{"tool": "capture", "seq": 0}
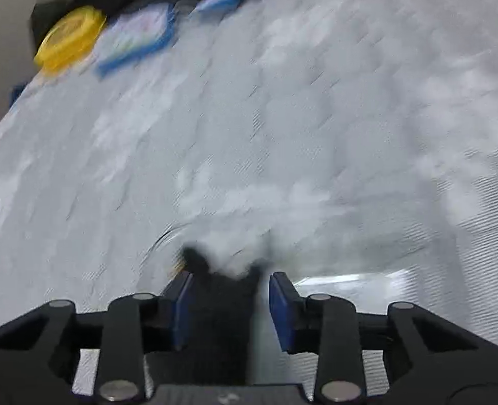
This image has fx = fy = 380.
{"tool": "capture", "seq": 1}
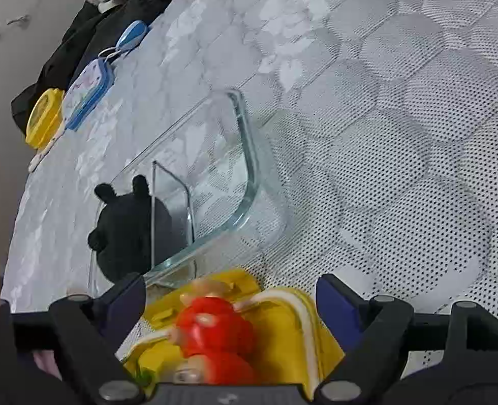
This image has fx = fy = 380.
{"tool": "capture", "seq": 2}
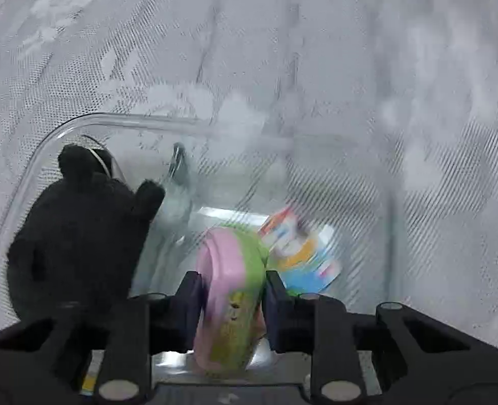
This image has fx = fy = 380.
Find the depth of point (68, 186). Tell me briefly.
0.158 meters or so.
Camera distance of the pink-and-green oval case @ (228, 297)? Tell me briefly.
I'd say 0.122 meters.
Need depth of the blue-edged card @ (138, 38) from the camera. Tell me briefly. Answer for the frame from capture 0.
The depth is 0.575 meters.
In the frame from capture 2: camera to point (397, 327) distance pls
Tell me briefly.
Depth: 0.077 meters.
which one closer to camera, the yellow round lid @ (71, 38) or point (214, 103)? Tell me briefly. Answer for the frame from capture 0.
Point (214, 103), I think.
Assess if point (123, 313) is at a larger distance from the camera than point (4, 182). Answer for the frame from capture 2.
nope
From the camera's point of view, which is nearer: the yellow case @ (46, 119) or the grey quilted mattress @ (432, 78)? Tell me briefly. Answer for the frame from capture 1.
The grey quilted mattress, by the look of it.
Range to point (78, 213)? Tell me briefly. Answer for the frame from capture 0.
The depth is 0.384 meters.
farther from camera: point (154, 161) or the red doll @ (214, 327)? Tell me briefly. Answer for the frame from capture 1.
It's point (154, 161).
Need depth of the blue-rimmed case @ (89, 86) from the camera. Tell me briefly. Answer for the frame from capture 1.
Close to 0.716 meters.
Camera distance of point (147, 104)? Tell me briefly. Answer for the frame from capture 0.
I'd estimate 0.483 meters.
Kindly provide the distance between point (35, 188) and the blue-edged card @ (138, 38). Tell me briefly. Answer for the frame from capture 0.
Somewhere around 0.305 meters.
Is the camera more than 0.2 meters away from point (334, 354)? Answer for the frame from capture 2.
nope
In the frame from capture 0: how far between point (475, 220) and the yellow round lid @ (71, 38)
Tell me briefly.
Looks like 0.751 meters.
